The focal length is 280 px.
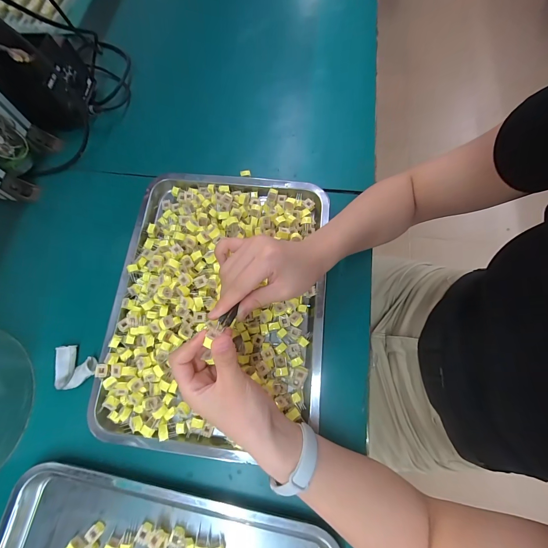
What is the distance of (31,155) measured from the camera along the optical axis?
1.617 ft

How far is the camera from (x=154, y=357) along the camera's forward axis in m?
0.358

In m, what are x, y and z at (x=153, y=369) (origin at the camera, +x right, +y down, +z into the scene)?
(-0.157, 0.125, 0.352)

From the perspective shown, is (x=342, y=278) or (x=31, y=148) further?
(x=31, y=148)

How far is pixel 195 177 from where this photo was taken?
447mm

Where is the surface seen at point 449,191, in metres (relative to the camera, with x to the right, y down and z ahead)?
(0.220, -0.102, 0.360)

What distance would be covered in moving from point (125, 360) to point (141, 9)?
1.115m

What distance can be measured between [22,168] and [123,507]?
0.560 metres

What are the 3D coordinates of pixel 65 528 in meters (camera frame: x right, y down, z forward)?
(-0.252, 0.308, 0.316)

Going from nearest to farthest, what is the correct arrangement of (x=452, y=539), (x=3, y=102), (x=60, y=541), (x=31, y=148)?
(x=452, y=539), (x=60, y=541), (x=3, y=102), (x=31, y=148)

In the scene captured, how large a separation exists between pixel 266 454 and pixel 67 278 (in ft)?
2.106

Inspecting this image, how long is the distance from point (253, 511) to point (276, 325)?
0.705 feet

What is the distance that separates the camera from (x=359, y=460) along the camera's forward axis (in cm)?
30.8

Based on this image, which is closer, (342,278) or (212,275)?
(212,275)

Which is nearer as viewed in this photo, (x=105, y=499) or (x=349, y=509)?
(x=349, y=509)

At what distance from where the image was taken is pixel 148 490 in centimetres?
31.3

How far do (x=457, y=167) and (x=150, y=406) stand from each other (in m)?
0.481

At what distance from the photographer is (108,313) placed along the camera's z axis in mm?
688

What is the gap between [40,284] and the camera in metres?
0.616

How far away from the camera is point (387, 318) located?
539 millimetres

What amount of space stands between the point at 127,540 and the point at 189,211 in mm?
422

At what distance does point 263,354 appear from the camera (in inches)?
14.00

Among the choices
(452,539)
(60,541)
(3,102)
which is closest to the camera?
(452,539)
